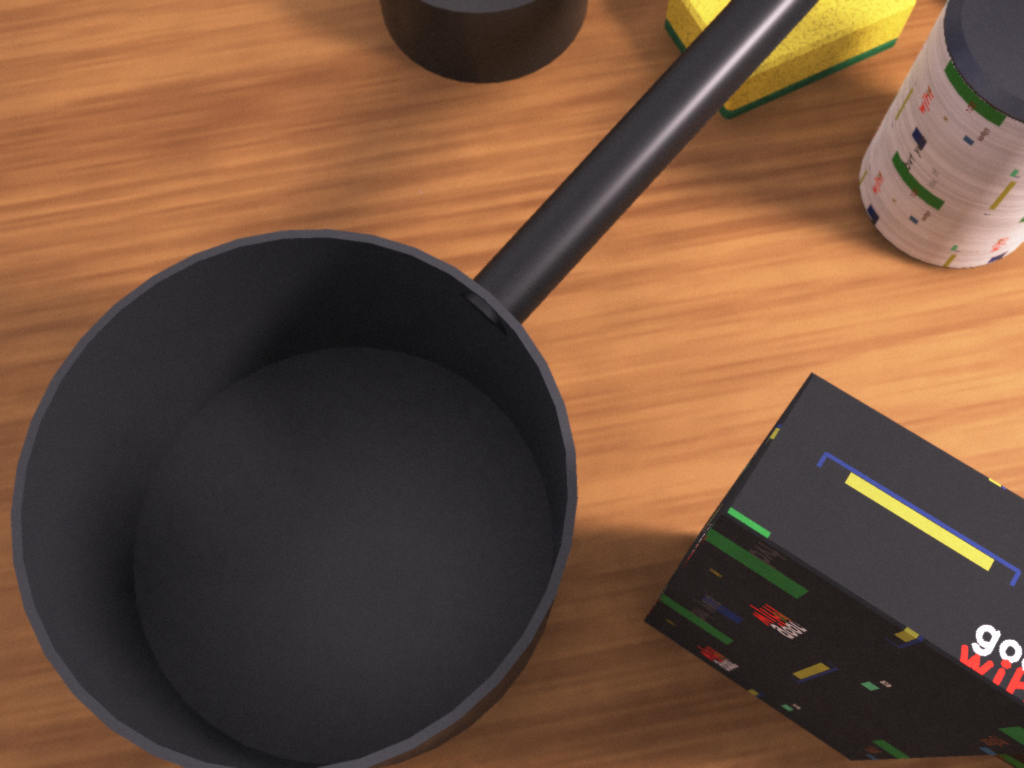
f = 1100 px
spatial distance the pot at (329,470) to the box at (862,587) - 24.1 cm
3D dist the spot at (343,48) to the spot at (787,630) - 33.3 cm
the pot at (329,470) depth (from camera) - 42.5 cm
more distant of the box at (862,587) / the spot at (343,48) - the spot at (343,48)
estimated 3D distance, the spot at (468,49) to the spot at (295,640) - 25.2 cm
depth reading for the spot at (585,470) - 42.7 cm
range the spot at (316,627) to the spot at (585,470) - 11.7 cm
